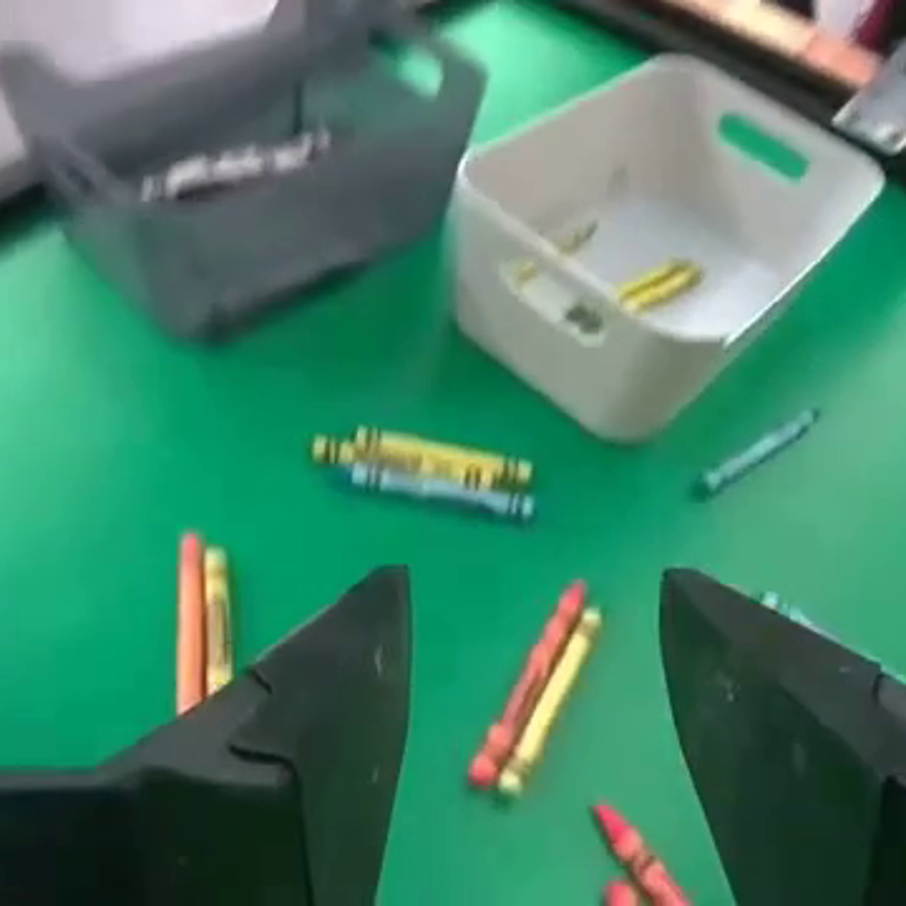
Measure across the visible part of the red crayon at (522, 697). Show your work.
Actual size ≈ 8.9 cm
Opposite edges: (476, 786), (583, 583)
Apparent size = √((583 − 476)² + (786 − 583)²) = 229 px
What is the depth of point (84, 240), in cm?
37.7
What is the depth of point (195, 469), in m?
0.337
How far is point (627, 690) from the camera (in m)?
0.309
